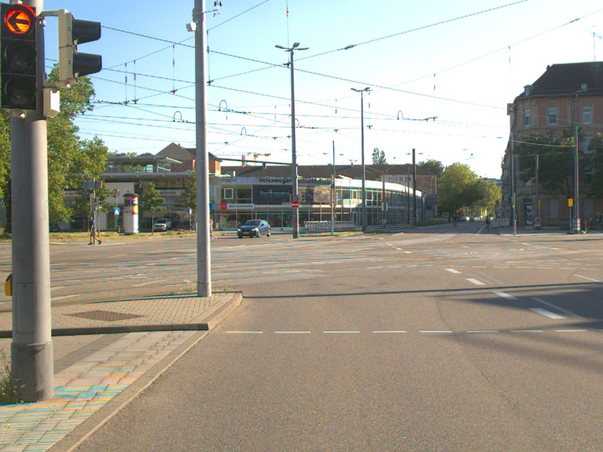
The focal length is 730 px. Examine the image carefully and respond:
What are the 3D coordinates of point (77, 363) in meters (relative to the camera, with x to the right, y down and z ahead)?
(-2.44, 1.44, 8.13)

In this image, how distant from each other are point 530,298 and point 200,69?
796cm

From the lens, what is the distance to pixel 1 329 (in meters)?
10.1

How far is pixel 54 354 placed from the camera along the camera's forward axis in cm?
635

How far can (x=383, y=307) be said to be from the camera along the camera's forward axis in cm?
1326

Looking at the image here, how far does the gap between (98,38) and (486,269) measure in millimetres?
17272

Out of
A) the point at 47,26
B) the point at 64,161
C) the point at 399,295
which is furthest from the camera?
the point at 64,161

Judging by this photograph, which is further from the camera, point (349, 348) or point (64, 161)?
point (64, 161)

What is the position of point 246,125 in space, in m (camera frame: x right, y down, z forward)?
(-2.31, -4.03, 30.98)

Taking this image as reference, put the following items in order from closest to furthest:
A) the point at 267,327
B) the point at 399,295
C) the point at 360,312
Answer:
the point at 267,327 → the point at 360,312 → the point at 399,295

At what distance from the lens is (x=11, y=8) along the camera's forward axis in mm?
5864

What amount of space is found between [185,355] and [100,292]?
832cm

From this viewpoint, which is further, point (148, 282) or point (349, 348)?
point (148, 282)

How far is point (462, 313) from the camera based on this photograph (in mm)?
12663

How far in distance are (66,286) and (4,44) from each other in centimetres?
1272

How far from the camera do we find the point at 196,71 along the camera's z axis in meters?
13.6

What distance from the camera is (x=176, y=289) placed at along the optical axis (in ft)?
53.8

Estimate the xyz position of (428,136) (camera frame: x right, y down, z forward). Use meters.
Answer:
(7.35, -4.97, 42.02)

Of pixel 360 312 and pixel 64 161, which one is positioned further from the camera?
pixel 64 161

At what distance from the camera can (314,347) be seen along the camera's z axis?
29.9ft

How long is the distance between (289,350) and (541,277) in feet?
41.0

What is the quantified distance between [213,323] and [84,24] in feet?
16.5

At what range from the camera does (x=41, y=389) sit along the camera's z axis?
6285 millimetres
